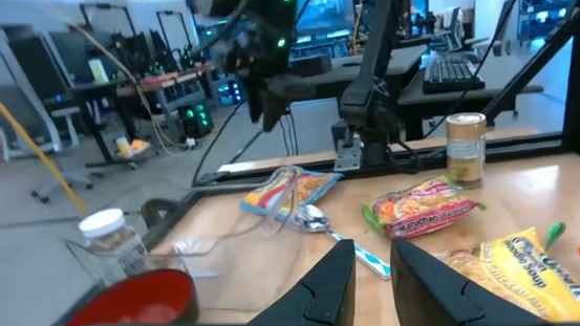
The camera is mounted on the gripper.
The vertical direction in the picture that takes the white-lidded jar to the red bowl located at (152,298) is down.
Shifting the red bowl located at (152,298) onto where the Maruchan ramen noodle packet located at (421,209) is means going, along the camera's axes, 11.7 inches to the right, 3.4 inches up and 3.8 inches forward.
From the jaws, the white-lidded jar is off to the left as seen in the photo.
